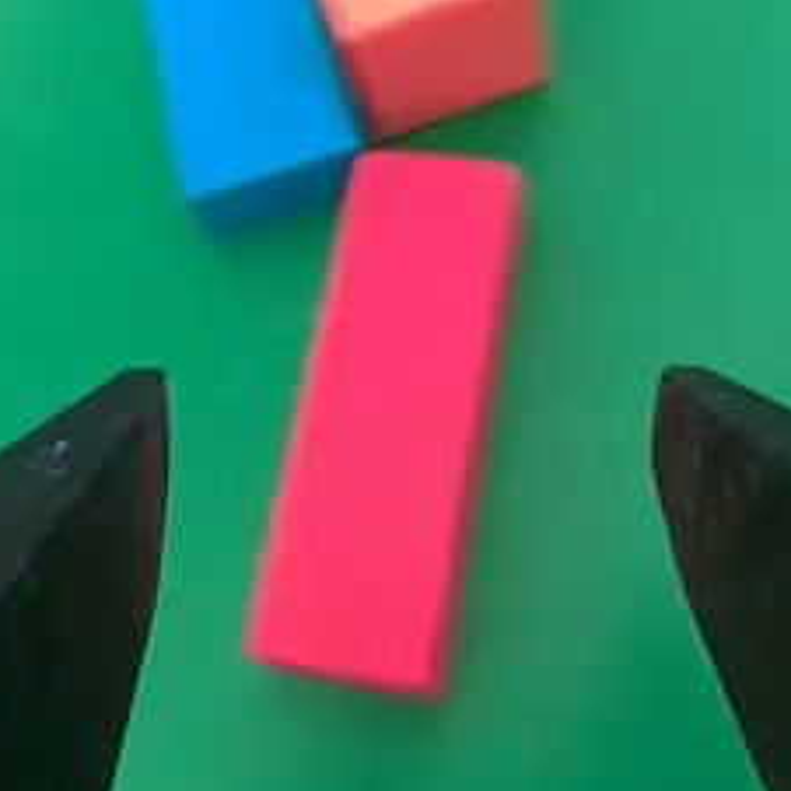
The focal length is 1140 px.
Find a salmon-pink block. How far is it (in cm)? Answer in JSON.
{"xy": [355, 603], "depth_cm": 14.5}
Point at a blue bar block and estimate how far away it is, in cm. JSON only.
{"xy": [264, 120], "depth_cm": 18.4}
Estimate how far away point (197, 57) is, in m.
0.192
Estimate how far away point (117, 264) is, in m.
0.197
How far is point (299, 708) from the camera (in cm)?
15.8
